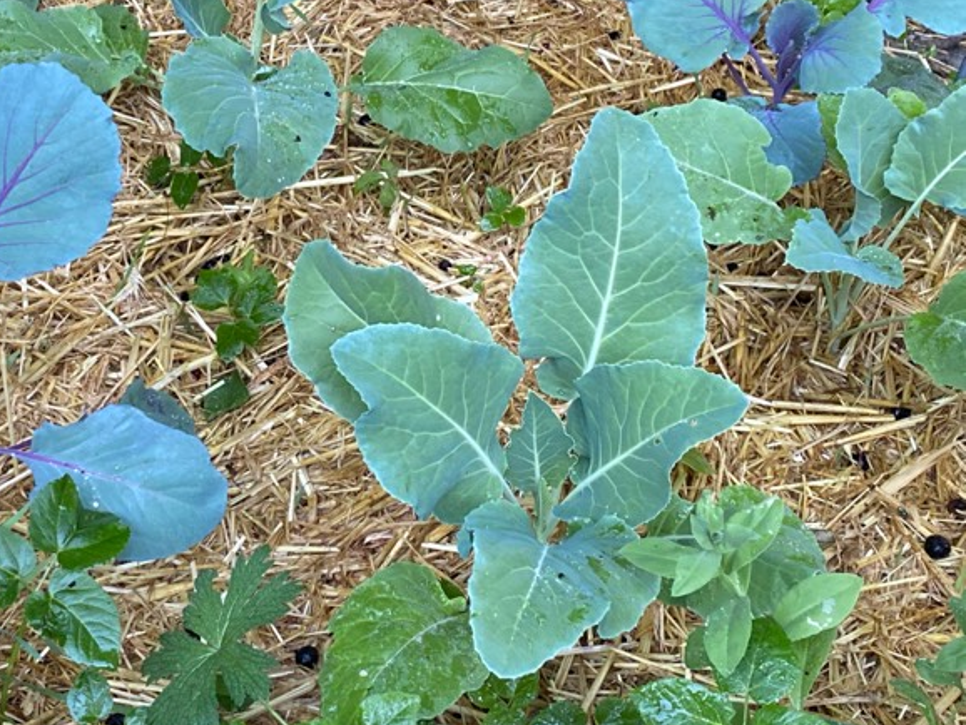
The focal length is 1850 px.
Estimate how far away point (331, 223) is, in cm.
140.5
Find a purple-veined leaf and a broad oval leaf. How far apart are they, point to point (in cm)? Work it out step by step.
Purple-veined leaf: pixel (24, 172), depth ≈ 116.4 cm
Broad oval leaf: pixel (612, 261), depth ≈ 115.8 cm
Gap in the image plane ≈ 37.4 cm
Depth gap = 116.4 - 115.8 = 0.6 cm
Total distance = √(gap in the image plane² + depth gap²) = √(37.4² + 0.6²) = 37.4 cm
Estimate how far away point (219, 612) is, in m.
1.112
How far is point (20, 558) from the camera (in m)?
1.116
